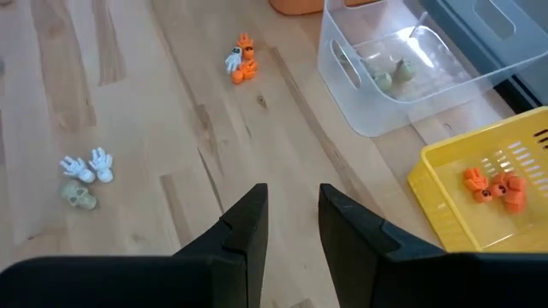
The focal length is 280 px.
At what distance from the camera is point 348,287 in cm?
7.7

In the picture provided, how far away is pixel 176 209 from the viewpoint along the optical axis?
0.856ft

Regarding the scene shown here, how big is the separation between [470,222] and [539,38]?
19.3cm

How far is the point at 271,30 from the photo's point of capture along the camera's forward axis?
0.356 m

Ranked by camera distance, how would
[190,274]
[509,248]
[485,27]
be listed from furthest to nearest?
[485,27] → [509,248] → [190,274]

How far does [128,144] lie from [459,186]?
34.1 centimetres

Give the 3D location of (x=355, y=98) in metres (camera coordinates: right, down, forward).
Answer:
(0.082, -0.052, 0.270)

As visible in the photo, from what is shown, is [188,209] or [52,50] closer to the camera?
[188,209]

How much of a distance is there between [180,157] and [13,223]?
0.506ft

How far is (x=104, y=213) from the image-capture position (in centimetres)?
25.5

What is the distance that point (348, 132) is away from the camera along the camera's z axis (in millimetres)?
305

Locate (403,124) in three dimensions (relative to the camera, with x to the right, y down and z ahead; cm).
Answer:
(14.6, -3.1, 30.5)

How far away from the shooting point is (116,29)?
341 millimetres

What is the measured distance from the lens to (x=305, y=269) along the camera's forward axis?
0.247 meters

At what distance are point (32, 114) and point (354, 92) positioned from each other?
333 mm

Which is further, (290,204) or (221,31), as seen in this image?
(221,31)

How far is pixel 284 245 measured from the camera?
25.4 cm

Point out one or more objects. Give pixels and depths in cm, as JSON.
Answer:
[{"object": "yellow bin", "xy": [487, 179], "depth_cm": 28.5}]
